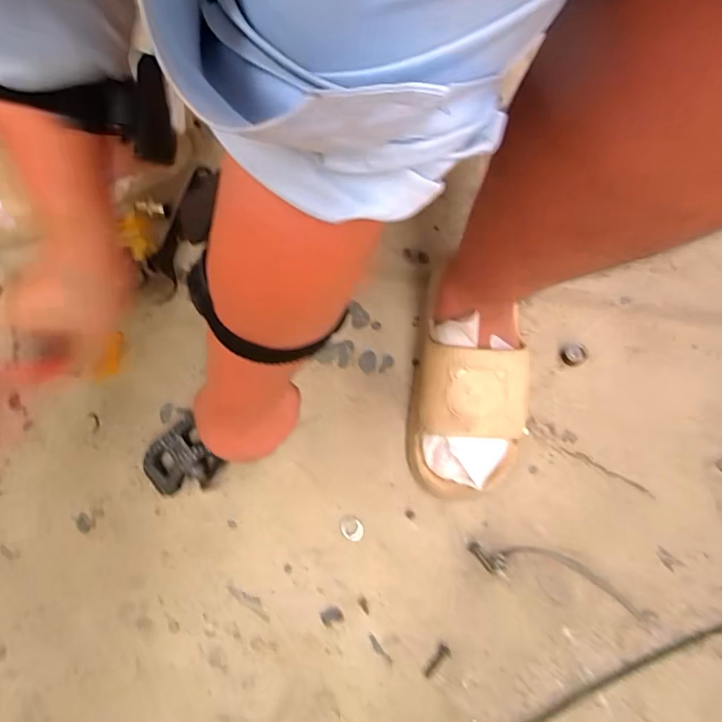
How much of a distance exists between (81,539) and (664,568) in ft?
1.996

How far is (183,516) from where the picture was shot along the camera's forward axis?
51.1cm

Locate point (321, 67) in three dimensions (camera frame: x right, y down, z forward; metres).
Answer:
(-0.011, -0.083, 0.135)

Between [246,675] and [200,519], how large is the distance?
6.18 inches

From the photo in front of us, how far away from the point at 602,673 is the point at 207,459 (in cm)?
45.1

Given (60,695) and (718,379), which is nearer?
(60,695)

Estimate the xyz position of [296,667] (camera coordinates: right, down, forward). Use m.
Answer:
(-0.063, 0.300, 0.467)

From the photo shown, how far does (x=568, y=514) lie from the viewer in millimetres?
499

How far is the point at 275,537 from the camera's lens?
505 millimetres

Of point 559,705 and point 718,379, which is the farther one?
point 718,379

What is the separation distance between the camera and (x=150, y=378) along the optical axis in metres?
0.556

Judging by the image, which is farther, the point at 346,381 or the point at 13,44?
the point at 346,381

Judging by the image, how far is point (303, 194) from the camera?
0.534ft

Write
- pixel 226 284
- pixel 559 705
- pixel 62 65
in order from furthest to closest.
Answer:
pixel 559 705 → pixel 62 65 → pixel 226 284

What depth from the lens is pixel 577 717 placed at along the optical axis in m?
0.452

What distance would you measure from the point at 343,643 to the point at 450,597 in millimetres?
115

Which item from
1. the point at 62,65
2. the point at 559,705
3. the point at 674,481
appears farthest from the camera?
the point at 674,481

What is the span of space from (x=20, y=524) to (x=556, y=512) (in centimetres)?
57.4

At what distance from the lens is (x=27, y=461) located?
540 millimetres

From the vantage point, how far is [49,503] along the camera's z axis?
0.523 meters

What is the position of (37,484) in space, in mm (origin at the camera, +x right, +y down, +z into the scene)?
(-360, 138, 531)

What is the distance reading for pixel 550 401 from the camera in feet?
1.761

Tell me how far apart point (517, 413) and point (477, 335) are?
0.095 metres
